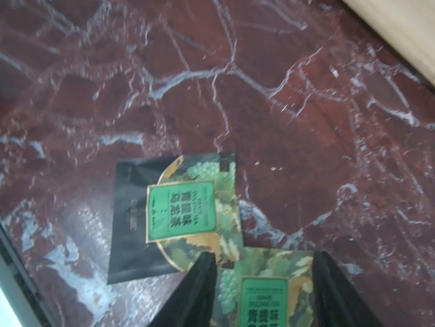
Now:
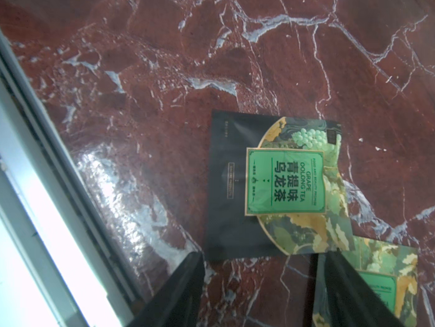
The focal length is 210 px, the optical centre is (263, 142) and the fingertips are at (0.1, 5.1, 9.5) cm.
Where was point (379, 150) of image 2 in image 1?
[275, 170]
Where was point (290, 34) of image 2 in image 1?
[191, 86]
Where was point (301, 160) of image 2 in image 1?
[194, 189]
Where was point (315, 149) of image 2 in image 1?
[207, 178]
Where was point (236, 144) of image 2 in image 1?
[138, 185]
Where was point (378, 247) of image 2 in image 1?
[272, 254]
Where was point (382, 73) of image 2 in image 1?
[277, 104]
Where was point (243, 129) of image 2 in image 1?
[144, 171]
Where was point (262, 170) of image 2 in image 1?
[160, 202]
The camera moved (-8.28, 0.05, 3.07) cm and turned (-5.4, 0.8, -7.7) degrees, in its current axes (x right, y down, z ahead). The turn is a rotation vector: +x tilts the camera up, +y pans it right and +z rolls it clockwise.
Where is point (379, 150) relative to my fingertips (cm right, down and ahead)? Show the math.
In image 1: (275, 170)
Lens distortion: small
Without the rotation = (275, 170) rotated by (5.4, -0.8, 7.7) degrees = (269, 151)
Parallax in x = 269 - 379 = -110 px
Pixels from centre = 269 - 263 = 6 px
Depth = (focal length * move right - pixels from centre * move ahead) / parallax = (210 * (-8.28) - 6 * 3.07) / (-110) = (-1738.8 - 18.42) / (-110) = -1757.22 / (-110) = 16.0 cm
Right of the camera = (x - centre x) * depth / focal length = (379 - 263) * 16.0 / 210 = 8.8 cm
Down from the camera = (y - centre y) * depth / focal length = (150 - 142) * 16.0 / 210 = 0.6 cm
From the fingertips = (right, down, depth) - fingertips = (8.8, 0.6, 16.0) - (0.1, 5.1, 9.5) = (8.7, -4.5, 6.5) cm
Between the fingers? no
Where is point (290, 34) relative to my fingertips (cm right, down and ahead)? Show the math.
In image 1: (191, 86)
Lens distortion: small
Without the rotation = (191, 86) rotated by (5.4, -0.8, 7.7) degrees = (195, 54)
Parallax in x = 195 - 290 = -95 px
Pixels from centre = 195 - 263 = -68 px
Depth = (focal length * move right - pixels from centre * move ahead) / parallax = (210 * (-8.28) - (-68) * 3.07) / (-95) = (-1738.8 - (-208.76)) / (-95) = -1530.04 / (-95) = 16.1 cm
Right of the camera: about 2.1 cm
Down from the camera: about -7.7 cm
From the fingertips = (right, down, depth) - fingertips = (2.1, -7.7, 16.1) - (0.1, 5.1, 9.5) = (2.0, -12.8, 6.6) cm
Between the fingers? no
